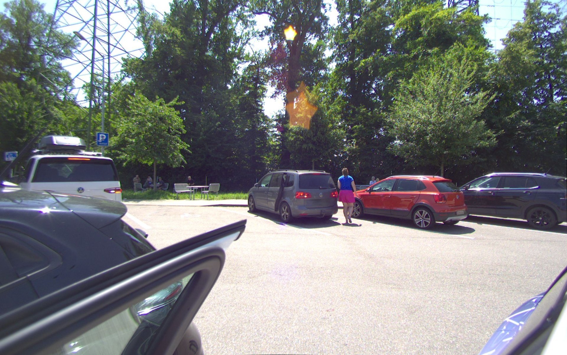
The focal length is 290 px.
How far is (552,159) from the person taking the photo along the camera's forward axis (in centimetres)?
1959

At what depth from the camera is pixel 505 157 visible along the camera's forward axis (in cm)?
2292

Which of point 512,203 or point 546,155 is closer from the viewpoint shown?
point 512,203

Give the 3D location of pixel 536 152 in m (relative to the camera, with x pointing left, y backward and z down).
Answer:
(-17.28, -19.70, -1.37)

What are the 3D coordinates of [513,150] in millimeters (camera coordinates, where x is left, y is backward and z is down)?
(-15826, -19826, -1513)

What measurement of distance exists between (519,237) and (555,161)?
1792 cm

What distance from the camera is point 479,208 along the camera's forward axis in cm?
962

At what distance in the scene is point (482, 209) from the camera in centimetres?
956

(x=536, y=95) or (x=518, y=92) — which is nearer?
(x=518, y=92)

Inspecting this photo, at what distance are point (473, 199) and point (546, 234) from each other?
250 cm

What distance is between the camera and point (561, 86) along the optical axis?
22.7 metres

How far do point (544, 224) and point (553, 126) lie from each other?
14.0 m

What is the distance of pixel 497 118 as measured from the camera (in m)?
19.8

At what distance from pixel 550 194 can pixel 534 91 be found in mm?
18843

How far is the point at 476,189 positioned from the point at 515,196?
106cm

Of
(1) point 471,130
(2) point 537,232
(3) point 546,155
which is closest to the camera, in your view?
(2) point 537,232

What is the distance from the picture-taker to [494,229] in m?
8.20

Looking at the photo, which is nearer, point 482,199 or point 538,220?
point 538,220

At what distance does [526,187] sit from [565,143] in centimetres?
1871

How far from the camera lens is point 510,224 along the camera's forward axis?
8.84 m

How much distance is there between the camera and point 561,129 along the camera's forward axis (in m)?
20.3

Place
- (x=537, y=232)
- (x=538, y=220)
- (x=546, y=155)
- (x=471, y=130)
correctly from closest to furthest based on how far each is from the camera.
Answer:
(x=537, y=232) → (x=538, y=220) → (x=471, y=130) → (x=546, y=155)

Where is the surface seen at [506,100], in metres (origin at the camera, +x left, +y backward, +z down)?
(-18.77, -24.22, -5.82)
